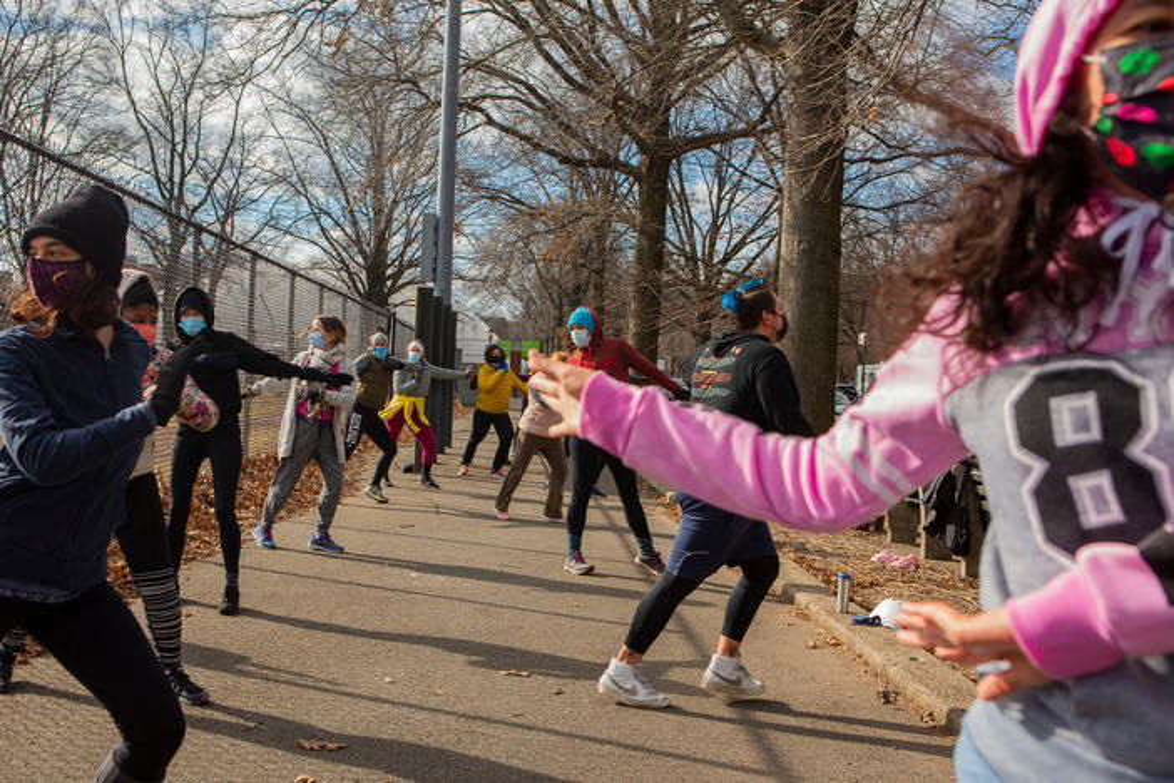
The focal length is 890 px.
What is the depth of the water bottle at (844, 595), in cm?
598.8
